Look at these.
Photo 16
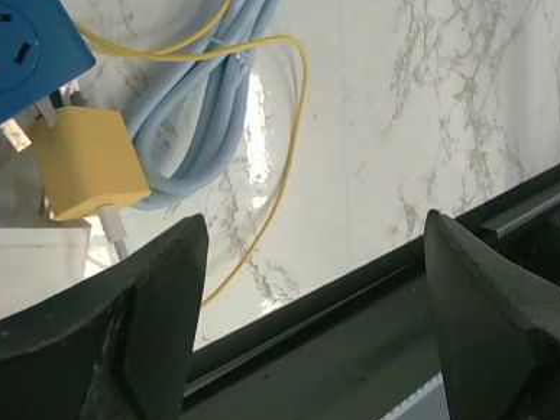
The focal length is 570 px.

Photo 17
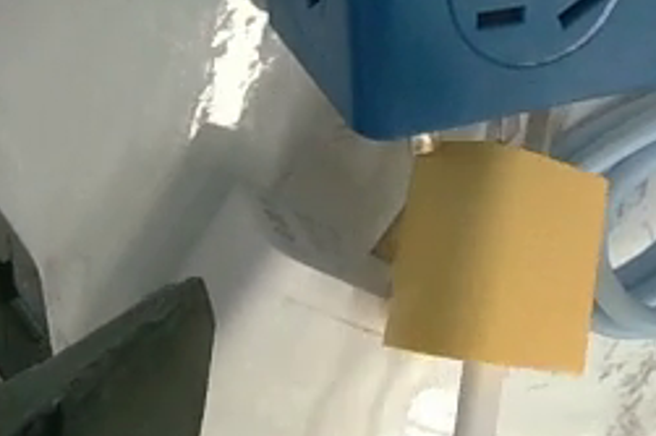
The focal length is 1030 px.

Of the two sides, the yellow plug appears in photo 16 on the left.
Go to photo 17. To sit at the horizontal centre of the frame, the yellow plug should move left.
